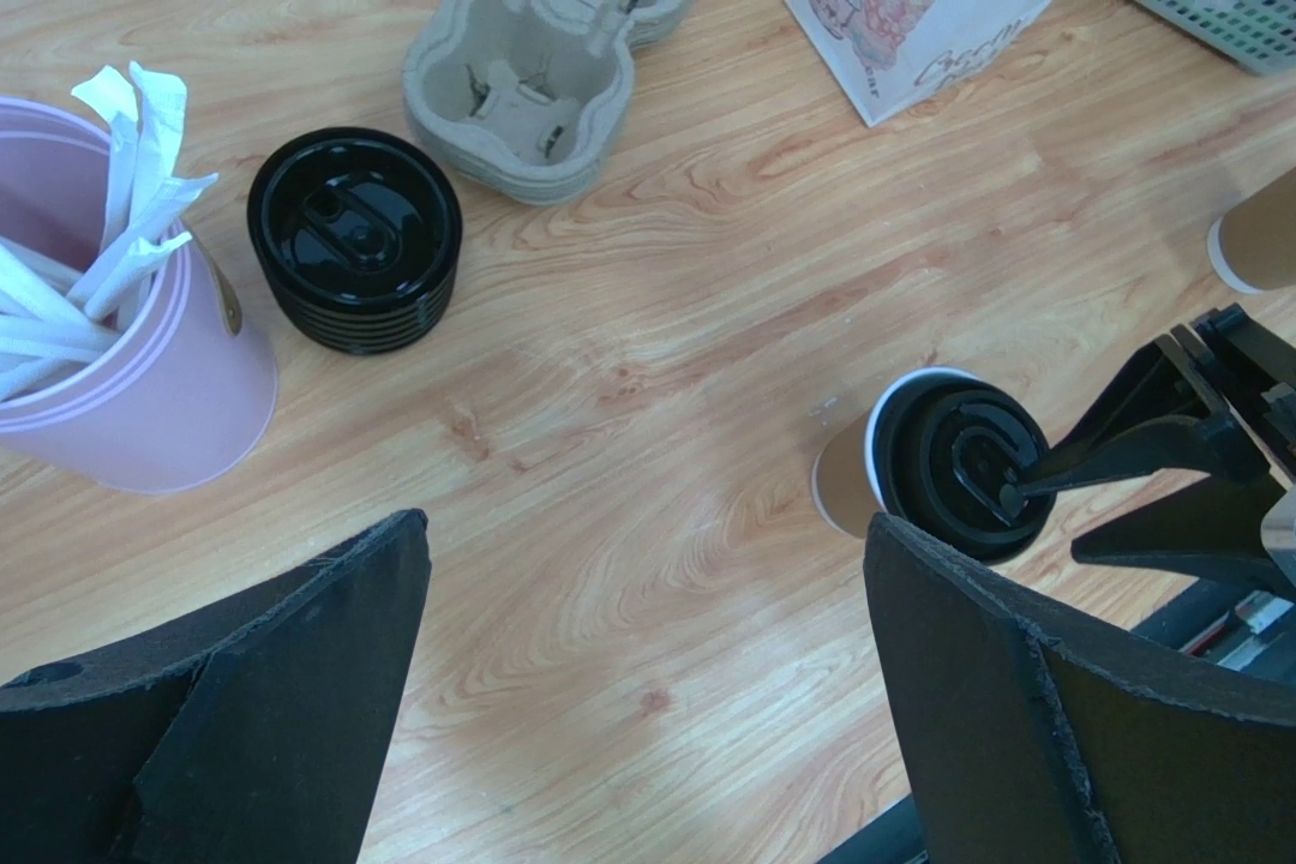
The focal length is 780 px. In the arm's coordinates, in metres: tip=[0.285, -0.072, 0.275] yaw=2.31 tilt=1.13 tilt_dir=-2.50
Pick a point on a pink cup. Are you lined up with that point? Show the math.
Pink cup: at (150, 421)
Spot straight below the gripper: (544, 599)
Offset right in the picture ~ -0.156 m
Offset up in the picture ~ 0.058 m
Picture right, in the arm's axes = (cos(yaw), sin(yaw)) = (cos(2.31), sin(2.31)) = (-0.674, 0.739)
Picture up, in the arm's axes = (-sin(yaw), cos(yaw)) = (-0.739, -0.674)
Move = offset right * picture right + offset up * picture up = -0.156 * (-0.674, 0.739) + 0.058 * (-0.739, -0.674) = (0.062, -0.154) m
Goal = tip + move = (0.285, -0.072) + (0.062, -0.154) = (0.347, -0.226) m
Distance to move = sqrt(0.062**2 + (-0.154)**2) = 0.166 m
Lined up (within 0.02 m)? 0.166 >= 0.02, so no
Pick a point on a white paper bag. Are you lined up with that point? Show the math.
White paper bag: at (903, 46)
Spot straight below the gripper: (544, 599)
Offset right in the picture ~ 0.192 m
Offset up in the picture ~ 0.318 m
Picture right, in the arm's axes = (cos(yaw), sin(yaw)) = (cos(2.31), sin(2.31)) = (-0.674, 0.739)
Picture up, in the arm's axes = (-sin(yaw), cos(yaw)) = (-0.739, -0.674)
Move = offset right * picture right + offset up * picture up = 0.192 * (-0.674, 0.739) + 0.318 * (-0.739, -0.674) = (-0.364, -0.072) m
Goal = tip + move = (0.285, -0.072) + (-0.364, -0.072) = (-0.079, -0.144) m
Distance to move = sqrt((-0.364)**2 + (-0.072)**2) = 0.371 m
Lined up (within 0.02 m)? 0.371 >= 0.02, so no
